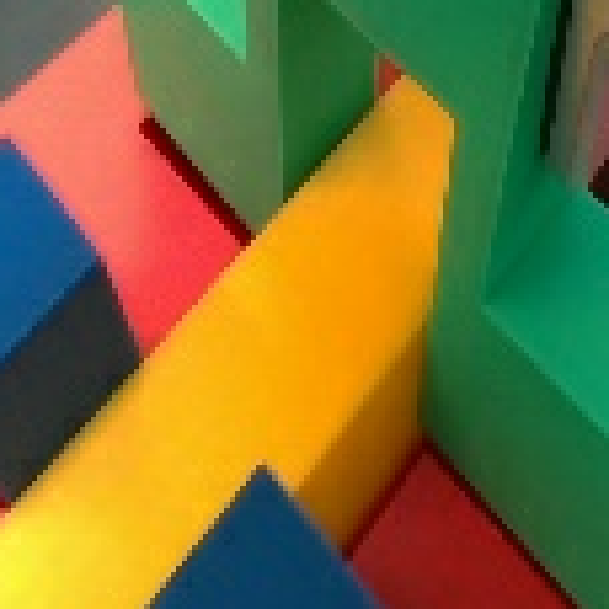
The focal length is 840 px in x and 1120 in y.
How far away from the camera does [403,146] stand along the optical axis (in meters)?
0.181

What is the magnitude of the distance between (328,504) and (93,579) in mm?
44

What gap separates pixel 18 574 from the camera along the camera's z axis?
15.1 centimetres

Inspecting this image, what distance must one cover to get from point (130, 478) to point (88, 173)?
0.278 feet

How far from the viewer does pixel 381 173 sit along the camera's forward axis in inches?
6.99

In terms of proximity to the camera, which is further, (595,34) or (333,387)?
(333,387)

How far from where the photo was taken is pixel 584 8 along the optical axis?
0.103 meters

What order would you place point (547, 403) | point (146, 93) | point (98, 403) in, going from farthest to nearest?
1. point (146, 93)
2. point (98, 403)
3. point (547, 403)

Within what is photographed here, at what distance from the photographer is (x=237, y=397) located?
16.0 cm

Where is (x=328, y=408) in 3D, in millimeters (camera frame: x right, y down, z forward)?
(5, 14, 157)

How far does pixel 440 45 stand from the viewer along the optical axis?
12.0 cm

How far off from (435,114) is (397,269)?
1.32 inches

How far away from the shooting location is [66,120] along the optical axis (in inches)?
8.99

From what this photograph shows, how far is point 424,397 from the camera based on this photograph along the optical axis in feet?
0.584

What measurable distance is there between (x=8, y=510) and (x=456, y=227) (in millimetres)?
95

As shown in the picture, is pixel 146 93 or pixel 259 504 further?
pixel 146 93

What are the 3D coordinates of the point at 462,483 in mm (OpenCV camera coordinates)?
(37, 31, 196)

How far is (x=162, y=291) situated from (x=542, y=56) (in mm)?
117

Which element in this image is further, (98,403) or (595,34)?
(98,403)

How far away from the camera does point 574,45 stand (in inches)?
4.28

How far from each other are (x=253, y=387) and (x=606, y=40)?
8.3cm

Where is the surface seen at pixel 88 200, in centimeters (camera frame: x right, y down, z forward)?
(-5.4, -2.0, 21.7)

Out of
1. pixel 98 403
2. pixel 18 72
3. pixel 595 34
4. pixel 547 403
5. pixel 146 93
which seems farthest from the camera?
pixel 18 72
